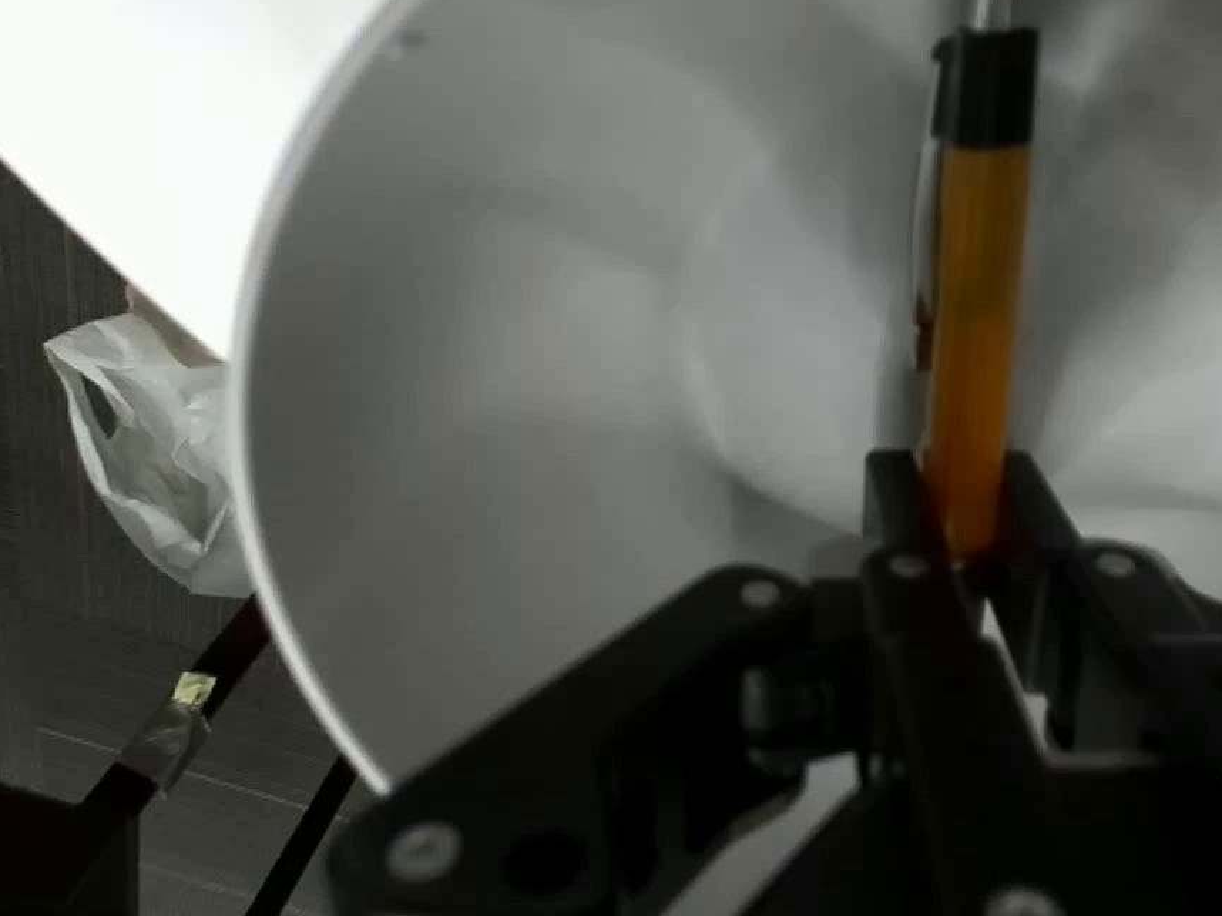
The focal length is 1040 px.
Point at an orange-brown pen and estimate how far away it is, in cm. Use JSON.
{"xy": [993, 51], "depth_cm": 13.1}
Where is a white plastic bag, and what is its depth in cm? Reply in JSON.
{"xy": [157, 458], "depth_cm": 82.3}
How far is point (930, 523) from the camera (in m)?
0.143
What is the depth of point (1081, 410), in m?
0.174
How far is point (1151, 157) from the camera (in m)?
0.151
